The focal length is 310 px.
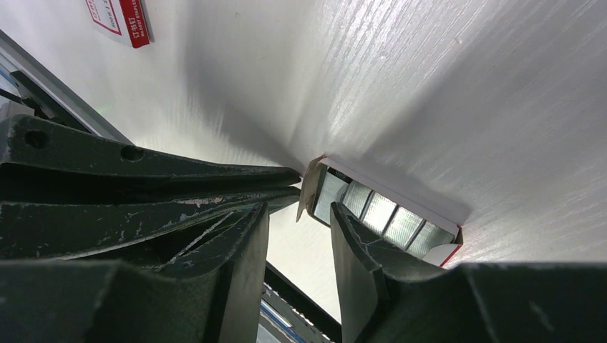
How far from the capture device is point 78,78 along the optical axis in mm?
269

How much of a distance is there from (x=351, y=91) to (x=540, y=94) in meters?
0.060

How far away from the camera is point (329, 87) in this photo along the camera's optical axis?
0.410 ft

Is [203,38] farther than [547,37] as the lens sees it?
Yes

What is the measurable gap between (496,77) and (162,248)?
0.530 feet

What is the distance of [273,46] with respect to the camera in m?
0.128

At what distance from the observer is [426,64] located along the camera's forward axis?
0.323 feet

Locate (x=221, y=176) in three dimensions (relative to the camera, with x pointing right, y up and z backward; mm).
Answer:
(-38, -2, -148)

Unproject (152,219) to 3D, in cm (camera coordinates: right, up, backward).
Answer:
(-6.2, -2.0, -12.9)

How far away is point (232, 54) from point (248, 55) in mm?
10

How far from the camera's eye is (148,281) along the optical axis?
39 mm

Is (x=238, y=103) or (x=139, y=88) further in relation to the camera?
(x=139, y=88)

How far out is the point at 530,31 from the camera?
7.9cm

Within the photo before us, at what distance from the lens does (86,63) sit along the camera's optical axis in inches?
9.57

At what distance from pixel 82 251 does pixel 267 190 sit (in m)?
0.079

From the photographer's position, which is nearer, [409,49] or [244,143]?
[409,49]

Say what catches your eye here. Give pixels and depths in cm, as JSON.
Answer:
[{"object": "staple box", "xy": [313, 196], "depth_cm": 16.5}]

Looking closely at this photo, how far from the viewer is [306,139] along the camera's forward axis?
0.150 meters
